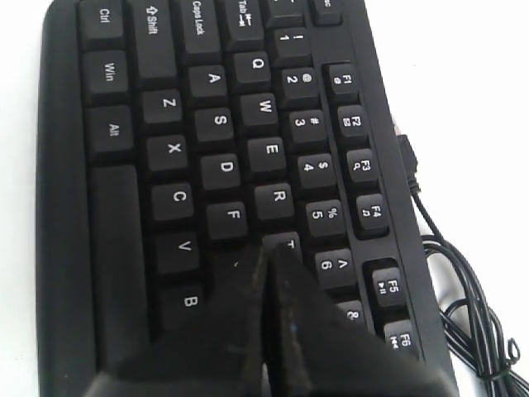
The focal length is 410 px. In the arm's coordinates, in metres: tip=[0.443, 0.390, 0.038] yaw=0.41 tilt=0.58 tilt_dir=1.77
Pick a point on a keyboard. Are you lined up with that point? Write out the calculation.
Keyboard: pixel (208, 127)
Going straight down, the gripper lands at: (255, 290)
Error right in the picture ≈ -0.019 m
Error up in the picture ≈ 0.062 m
Picture right, in the arm's axes = (cos(yaw), sin(yaw)) = (cos(0.41), sin(0.41)) = (0.917, 0.399)
Picture up, in the arm's axes = (-sin(yaw), cos(yaw)) = (-0.399, 0.917)
Move = error right × picture right + error up × picture up = -0.019 × (0.917, 0.399) + 0.062 × (-0.399, 0.917) = (-0.042, 0.049) m
Target = tip + move = (0.443, 0.390) + (-0.042, 0.049) = (0.401, 0.439) m
Distance to move = √((-0.042)² + 0.049²) = 0.065 m
Lined up (within 0.02 m)? 0.065 ≥ 0.02, so no
